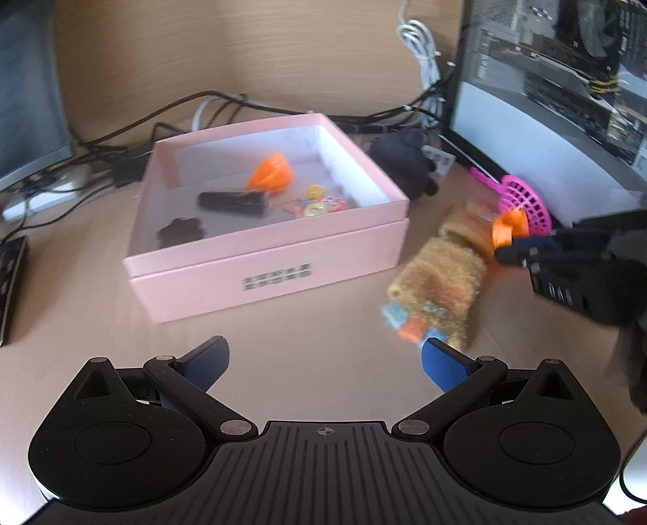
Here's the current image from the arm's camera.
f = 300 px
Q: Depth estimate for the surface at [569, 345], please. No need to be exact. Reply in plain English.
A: Relative to the camera, the surface at [569, 345] sits at a depth of 20cm.
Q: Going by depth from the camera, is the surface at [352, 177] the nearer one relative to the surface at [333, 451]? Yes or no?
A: no
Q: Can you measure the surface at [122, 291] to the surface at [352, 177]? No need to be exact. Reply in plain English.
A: A string stretched from the surface at [122, 291] to the surface at [352, 177] would measure 24cm.
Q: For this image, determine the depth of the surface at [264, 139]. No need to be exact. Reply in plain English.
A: Along the camera's viewing axis, the surface at [264, 139] is 33cm out.
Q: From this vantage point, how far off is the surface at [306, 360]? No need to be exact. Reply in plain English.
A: The surface at [306, 360] is at a depth of 19cm.
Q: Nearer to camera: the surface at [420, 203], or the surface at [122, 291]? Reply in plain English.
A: When the surface at [420, 203] and the surface at [122, 291] are compared by distance to the camera, the closer is the surface at [122, 291].
